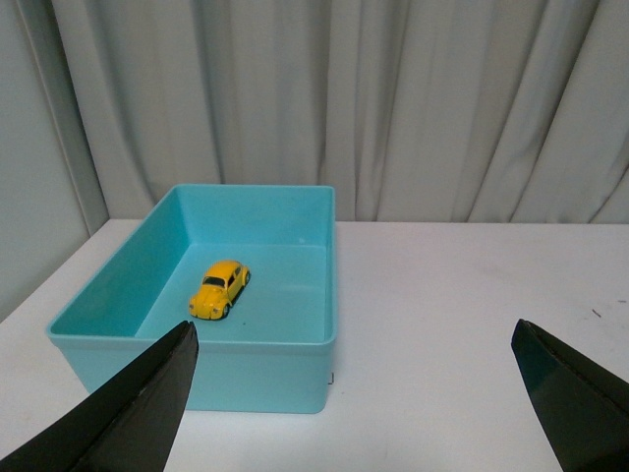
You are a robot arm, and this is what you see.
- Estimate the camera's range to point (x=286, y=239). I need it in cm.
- 62.0 cm
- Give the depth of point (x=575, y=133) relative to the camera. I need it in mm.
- 583 mm
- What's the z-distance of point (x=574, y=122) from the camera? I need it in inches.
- 22.6 in
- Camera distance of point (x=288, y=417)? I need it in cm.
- 36.4 cm
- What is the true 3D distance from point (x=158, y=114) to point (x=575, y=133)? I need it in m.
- 0.628 m
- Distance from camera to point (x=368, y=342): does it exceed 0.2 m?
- Yes
